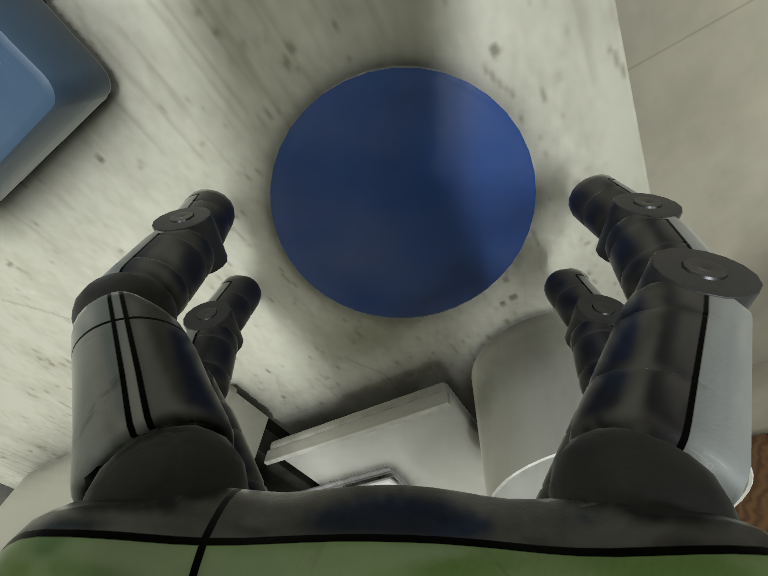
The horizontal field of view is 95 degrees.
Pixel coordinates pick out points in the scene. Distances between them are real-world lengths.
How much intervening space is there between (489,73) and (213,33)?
0.102 m

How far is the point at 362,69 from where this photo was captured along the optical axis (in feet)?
0.435

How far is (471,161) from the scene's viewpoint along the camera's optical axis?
14.1 cm

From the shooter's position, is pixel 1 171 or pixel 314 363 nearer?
pixel 1 171

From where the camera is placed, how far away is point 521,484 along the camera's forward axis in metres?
0.211

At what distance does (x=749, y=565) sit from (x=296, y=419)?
0.269 metres

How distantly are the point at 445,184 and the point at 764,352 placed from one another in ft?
5.676

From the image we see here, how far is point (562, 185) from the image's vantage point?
15.6 cm

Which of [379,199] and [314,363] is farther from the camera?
[314,363]

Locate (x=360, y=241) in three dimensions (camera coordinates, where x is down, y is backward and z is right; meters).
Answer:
(-0.022, -0.164, -0.011)

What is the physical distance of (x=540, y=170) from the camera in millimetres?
152

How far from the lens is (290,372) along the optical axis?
9.27 inches

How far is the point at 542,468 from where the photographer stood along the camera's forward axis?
22.2 cm

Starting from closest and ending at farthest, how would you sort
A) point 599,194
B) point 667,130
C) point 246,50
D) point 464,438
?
point 599,194, point 246,50, point 464,438, point 667,130

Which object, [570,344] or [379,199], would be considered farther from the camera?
[379,199]

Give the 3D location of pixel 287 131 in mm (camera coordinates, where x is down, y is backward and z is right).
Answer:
(-65, -146, -40)

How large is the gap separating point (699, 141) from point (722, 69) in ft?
0.490

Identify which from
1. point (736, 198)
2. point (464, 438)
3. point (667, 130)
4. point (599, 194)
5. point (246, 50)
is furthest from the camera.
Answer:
point (736, 198)

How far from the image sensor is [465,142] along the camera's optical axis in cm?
13.7

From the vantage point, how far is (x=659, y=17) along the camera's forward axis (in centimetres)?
71.3

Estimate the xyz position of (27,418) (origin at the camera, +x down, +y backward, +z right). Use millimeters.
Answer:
(102, -278, -280)

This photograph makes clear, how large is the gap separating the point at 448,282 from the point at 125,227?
0.533ft

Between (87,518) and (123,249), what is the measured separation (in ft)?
0.617
